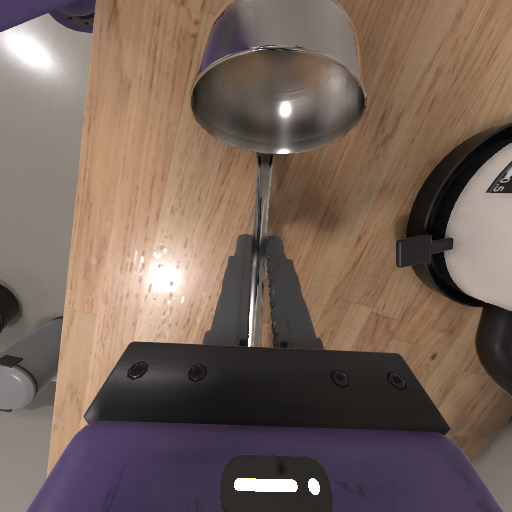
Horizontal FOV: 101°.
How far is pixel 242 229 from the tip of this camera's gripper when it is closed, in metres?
0.046

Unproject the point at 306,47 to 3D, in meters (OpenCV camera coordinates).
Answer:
(0.016, -0.066, 0.066)

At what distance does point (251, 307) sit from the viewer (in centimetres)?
17.1

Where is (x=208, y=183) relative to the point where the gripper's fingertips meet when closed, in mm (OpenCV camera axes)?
(-47, -58, 26)

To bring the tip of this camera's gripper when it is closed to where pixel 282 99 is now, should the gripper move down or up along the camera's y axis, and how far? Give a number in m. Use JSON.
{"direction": "up", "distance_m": 0.092}

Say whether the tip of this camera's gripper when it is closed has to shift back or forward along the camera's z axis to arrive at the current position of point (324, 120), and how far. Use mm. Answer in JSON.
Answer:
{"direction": "back", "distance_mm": 40}

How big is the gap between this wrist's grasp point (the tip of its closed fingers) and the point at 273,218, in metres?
0.050

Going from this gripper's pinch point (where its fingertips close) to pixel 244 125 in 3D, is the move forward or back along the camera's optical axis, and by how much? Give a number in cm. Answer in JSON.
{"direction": "back", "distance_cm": 2.8}

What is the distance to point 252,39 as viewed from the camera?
0.067 meters

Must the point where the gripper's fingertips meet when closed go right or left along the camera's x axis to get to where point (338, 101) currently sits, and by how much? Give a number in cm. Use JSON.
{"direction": "right", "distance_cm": 4.4}

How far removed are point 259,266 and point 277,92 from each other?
0.118 metres

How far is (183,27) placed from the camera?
0.529ft

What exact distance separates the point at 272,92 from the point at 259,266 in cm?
11.8

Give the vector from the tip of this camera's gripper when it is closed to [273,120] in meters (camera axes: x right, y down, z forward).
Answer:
(0.009, -0.084, -0.025)

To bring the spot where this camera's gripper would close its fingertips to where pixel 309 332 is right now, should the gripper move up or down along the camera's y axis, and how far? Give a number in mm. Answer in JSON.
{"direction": "down", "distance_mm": 39}

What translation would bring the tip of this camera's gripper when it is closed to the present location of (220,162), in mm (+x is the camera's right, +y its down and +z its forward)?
(-35, -76, 22)

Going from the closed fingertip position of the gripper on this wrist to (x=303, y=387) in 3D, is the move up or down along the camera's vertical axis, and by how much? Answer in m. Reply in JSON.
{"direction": "down", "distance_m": 0.042}

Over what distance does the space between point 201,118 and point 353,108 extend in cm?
8.0

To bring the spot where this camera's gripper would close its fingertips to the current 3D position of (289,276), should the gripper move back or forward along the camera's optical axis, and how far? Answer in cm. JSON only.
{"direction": "back", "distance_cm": 5.5}

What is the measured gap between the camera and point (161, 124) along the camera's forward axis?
0.179 meters
